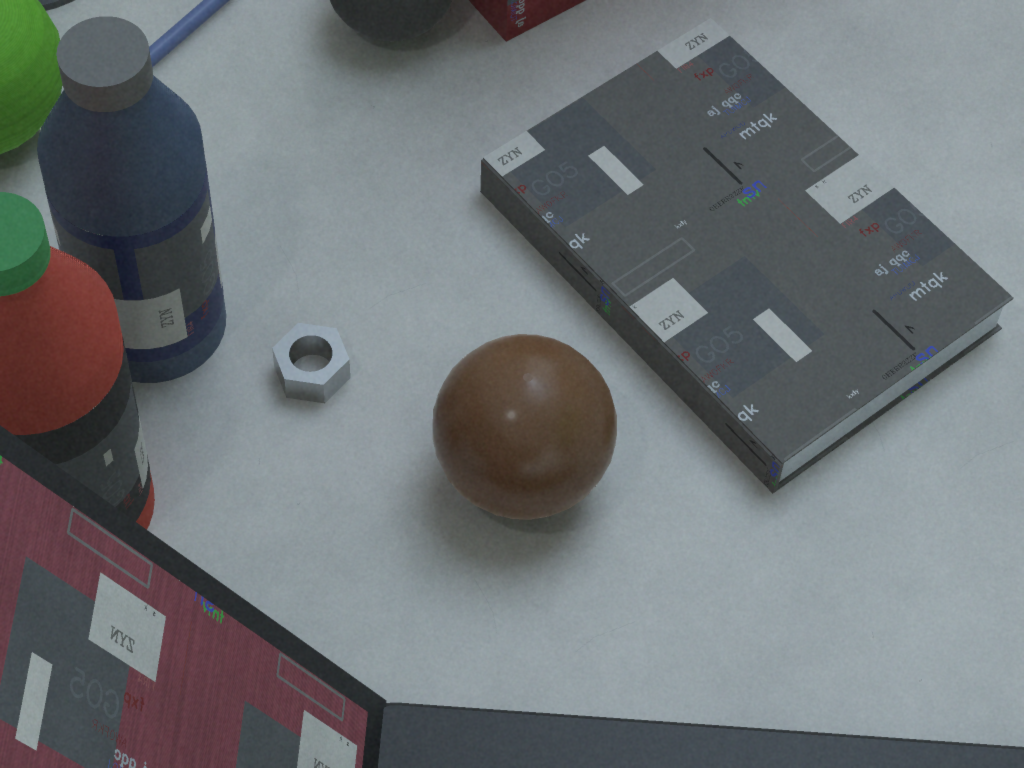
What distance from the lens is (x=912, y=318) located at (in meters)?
0.87

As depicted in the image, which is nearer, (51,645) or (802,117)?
(51,645)

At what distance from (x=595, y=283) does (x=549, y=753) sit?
0.631 ft

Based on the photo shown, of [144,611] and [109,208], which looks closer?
[144,611]

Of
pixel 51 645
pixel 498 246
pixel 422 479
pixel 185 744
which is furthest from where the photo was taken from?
pixel 498 246

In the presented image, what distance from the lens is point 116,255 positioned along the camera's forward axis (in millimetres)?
796

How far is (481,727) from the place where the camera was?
0.78 m

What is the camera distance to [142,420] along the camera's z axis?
858mm

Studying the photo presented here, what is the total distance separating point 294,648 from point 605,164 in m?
0.26

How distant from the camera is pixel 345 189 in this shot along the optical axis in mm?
918

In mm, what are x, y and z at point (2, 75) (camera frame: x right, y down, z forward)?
(-195, -118, 873)

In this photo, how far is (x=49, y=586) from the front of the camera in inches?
25.51

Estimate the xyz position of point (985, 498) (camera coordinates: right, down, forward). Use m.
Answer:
(0.176, 0.043, 0.852)

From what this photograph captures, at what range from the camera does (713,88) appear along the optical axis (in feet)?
3.03

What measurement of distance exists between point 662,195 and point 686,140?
0.03 meters

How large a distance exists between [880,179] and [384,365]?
209 mm

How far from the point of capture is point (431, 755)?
77.8 cm
